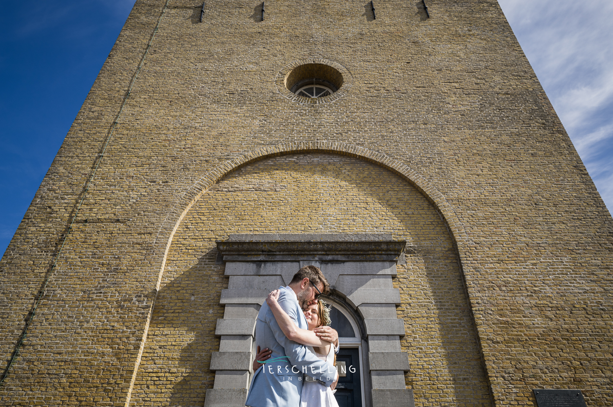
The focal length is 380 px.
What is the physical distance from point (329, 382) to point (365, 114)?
7.01 metres

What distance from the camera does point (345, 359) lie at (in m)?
6.20

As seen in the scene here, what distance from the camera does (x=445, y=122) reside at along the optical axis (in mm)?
8586

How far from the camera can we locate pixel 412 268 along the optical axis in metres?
6.88

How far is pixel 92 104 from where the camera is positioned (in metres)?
9.05

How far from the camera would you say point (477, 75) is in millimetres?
9477

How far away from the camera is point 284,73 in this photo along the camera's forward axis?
9555 mm

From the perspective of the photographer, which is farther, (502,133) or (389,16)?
(389,16)

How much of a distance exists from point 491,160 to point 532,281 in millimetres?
2697

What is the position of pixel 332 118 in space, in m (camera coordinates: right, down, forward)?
(0.60, -1.96, 8.73)

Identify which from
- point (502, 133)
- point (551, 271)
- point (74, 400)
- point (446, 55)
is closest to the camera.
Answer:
point (74, 400)

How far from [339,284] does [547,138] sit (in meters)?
5.76

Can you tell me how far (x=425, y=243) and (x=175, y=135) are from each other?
18.9ft

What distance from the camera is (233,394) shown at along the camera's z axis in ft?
18.3

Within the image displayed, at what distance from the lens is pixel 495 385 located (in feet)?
18.5

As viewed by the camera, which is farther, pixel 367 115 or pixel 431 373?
pixel 367 115

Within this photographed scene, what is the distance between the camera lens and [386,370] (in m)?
5.76

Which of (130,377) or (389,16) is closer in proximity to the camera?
(130,377)

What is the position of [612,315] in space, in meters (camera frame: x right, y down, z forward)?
(4.97, 1.82, 6.17)

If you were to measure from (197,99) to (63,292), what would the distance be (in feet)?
16.3

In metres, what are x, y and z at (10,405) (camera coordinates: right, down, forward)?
(-4.29, 2.94, 5.52)

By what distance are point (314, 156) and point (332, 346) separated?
19.0 feet

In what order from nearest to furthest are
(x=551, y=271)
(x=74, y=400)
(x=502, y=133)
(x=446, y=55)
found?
1. (x=74, y=400)
2. (x=551, y=271)
3. (x=502, y=133)
4. (x=446, y=55)
